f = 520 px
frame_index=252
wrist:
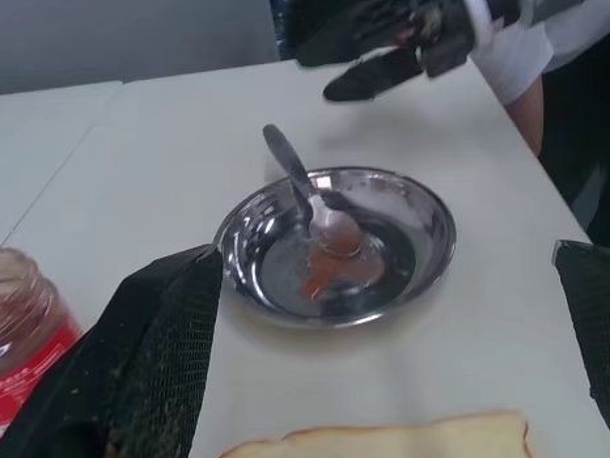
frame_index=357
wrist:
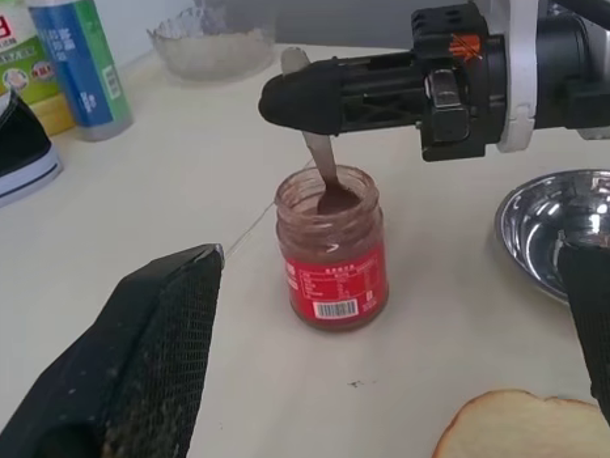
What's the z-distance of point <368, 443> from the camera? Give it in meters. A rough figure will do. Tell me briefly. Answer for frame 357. Its depth is about 0.24 metres.
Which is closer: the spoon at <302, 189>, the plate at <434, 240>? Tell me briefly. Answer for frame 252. The plate is closest.
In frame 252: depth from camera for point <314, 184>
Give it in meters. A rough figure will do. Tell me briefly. Close to 0.34 metres.
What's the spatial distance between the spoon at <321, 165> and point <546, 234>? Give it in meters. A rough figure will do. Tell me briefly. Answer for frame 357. About 0.16 metres, straight-line.
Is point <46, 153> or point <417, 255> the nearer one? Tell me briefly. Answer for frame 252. Point <417, 255> is nearer the lens.
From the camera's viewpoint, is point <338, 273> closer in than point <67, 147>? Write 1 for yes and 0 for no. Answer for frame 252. 1
